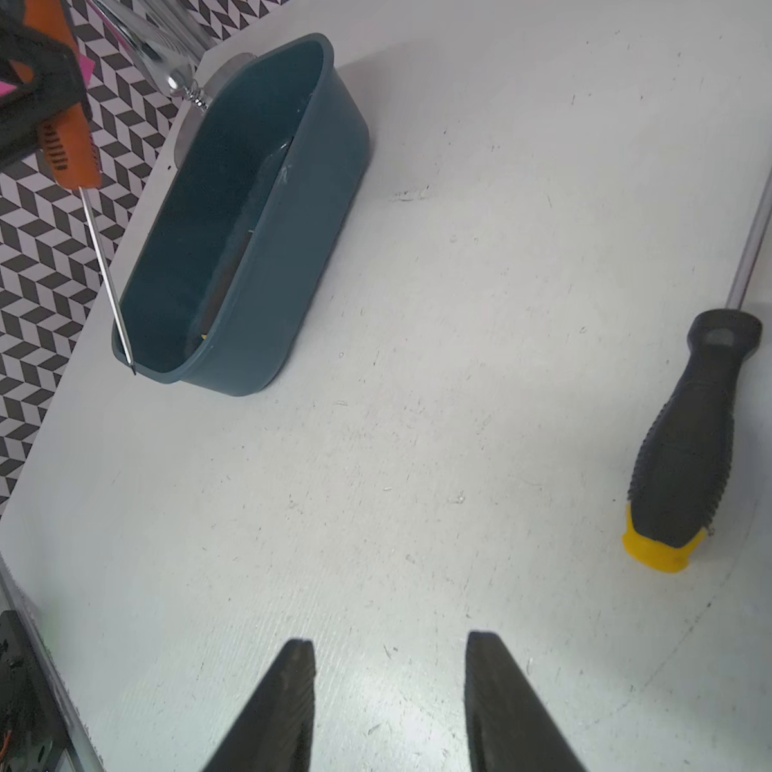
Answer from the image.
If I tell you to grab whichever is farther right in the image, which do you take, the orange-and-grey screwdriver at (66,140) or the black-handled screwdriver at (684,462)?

The black-handled screwdriver.

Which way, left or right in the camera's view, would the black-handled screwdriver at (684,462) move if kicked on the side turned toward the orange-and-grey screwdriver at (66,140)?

Right.

